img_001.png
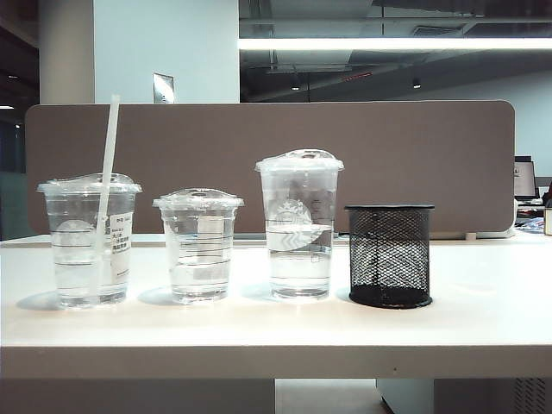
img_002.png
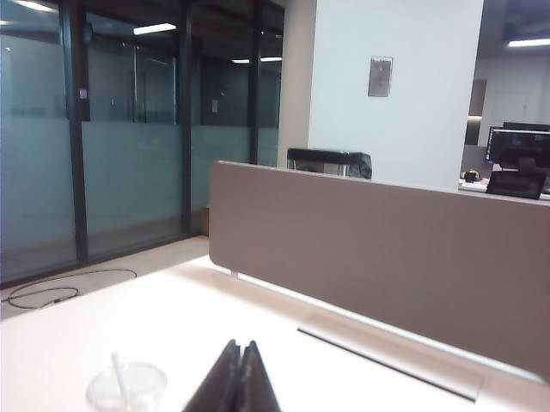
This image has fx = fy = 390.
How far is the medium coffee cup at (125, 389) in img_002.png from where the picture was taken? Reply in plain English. The camera is 0.49 m from the medium coffee cup at (125, 389) in img_002.png.
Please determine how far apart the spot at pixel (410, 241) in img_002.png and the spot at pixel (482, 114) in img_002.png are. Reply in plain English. About 4.51 m, straight-line.
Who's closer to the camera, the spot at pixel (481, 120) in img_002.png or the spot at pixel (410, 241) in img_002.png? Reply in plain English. The spot at pixel (410, 241) in img_002.png is nearer the lens.
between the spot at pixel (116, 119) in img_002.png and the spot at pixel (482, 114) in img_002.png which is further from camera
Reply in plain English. The spot at pixel (482, 114) in img_002.png is the farther one.
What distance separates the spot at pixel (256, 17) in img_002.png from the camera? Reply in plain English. The spot at pixel (256, 17) in img_002.png sits about 3.88 m away.
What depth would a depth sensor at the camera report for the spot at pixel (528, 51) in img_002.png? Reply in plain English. Maybe 4.31 m.
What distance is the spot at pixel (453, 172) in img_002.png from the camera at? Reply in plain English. Roughly 2.18 m from the viewpoint.
